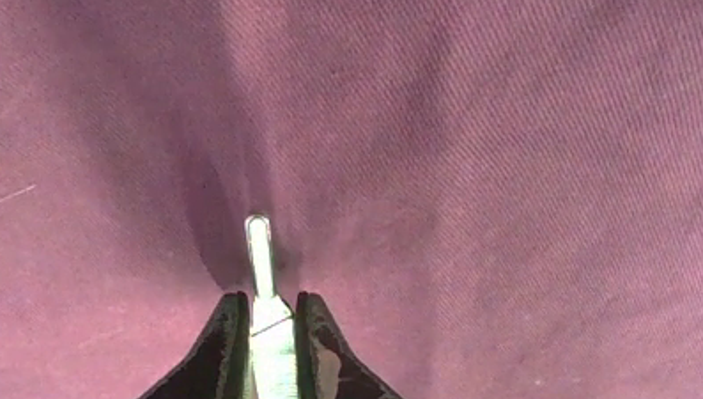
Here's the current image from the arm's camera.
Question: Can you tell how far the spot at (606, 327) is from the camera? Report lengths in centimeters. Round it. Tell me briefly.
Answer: The camera is 18 centimeters from the spot at (606, 327).

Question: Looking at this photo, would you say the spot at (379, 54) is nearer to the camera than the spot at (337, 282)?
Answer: Yep.

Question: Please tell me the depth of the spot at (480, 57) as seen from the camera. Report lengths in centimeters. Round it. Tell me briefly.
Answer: I'd estimate 11 centimeters.

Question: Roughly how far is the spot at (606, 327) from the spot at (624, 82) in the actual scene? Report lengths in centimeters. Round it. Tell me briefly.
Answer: Looks like 8 centimeters.

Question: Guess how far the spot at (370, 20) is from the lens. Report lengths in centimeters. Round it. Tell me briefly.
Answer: Somewhere near 11 centimeters.

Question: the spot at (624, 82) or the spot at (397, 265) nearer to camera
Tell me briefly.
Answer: The spot at (624, 82), I think.

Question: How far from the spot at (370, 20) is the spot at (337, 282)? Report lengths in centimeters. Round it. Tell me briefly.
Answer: roughly 6 centimeters

